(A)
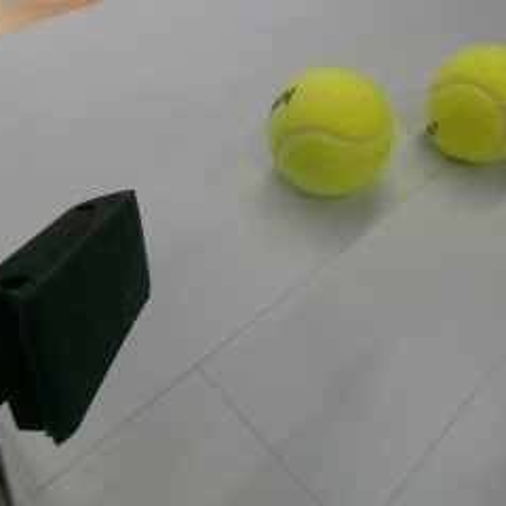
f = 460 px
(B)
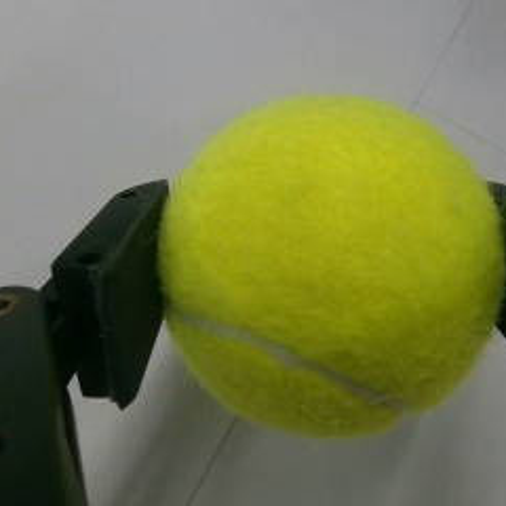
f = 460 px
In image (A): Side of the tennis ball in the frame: right.
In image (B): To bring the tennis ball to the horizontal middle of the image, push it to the left.
